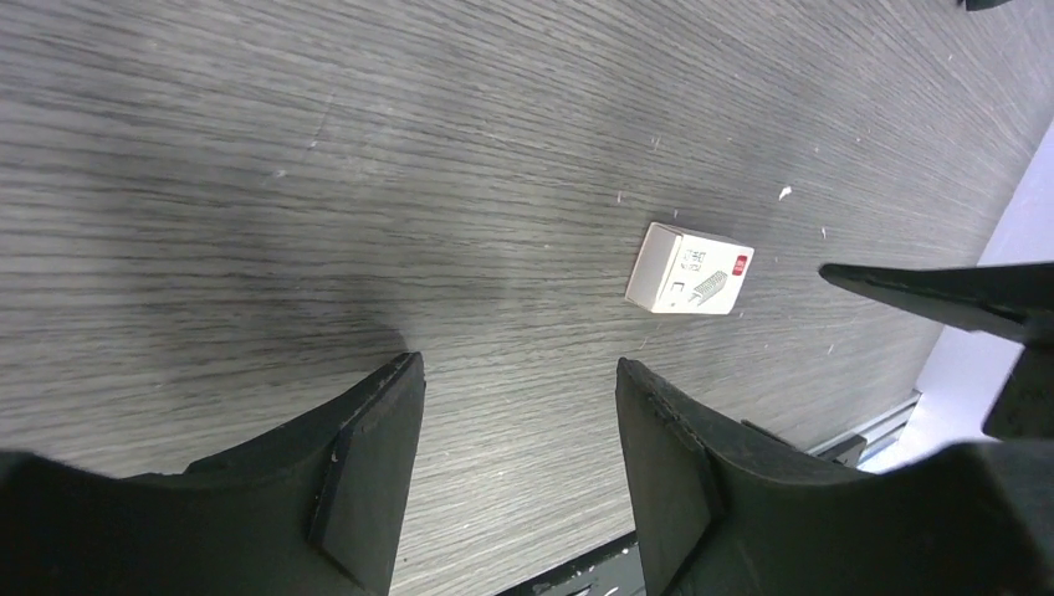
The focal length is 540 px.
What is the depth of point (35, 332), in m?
0.097
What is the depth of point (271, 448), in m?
0.080
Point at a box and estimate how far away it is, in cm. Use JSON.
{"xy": [692, 263], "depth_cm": 19.5}
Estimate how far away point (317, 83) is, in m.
0.110
